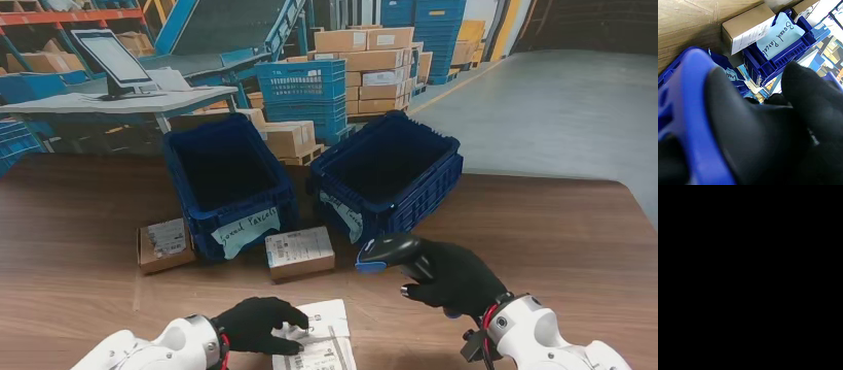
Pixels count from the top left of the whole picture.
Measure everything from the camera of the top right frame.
Query: Is the crate at x=787, y=48 nearer to the point the photo was taken from than the cardboard box at x=746, y=25?
Result: no
Query: Can you tell how far pixel x=825, y=61 is from the camera?
Result: 1.038 m
Query: I want to know how far pixel x=745, y=62 is from the camera.
Result: 0.482 m
Query: What's the distance between the cardboard box at x=746, y=25 and the crate at x=787, y=48?
Result: 0.170 m
